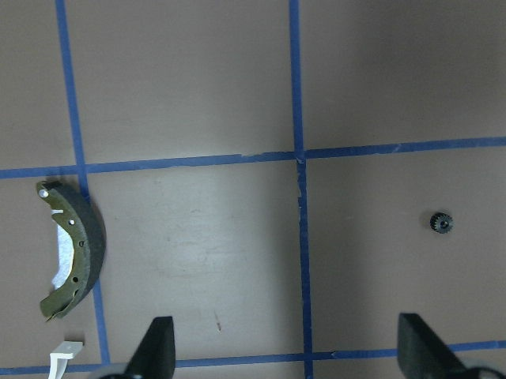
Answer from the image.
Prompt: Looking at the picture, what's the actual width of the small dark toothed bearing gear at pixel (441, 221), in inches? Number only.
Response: 1.0

